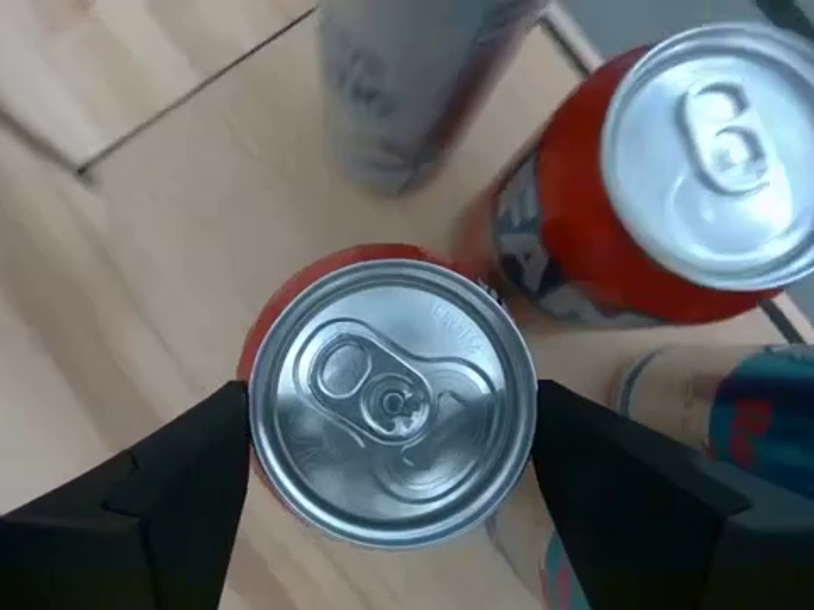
<question>To point the jaws dead-on at the white can near (414, 53), how much should they move horizontally and vertically in the end effector's frame (millimeters)? Tell me briefly.</question>
<answer>5 millimeters to the right and 66 millimeters up, roughly.</answer>
<question>How much more forward travel do the fingers need to be level with the orange-red canned beverage near (685, 195) (millimeters)? Tell me briefly.</question>
<answer>About 9 millimeters.</answer>
<question>How far is the orange-red canned beverage near (685, 195) from the tool's pointing line, up or down, in the wrist camera image (millimeters)? Tell me briefly.</question>
<answer>Move 39 millimeters up.</answer>
<question>How should I move, left or right, to get my gripper in line with the orange-red canned beverage near (685, 195)? Tell me briefly.</question>
<answer>I'd say right.</answer>
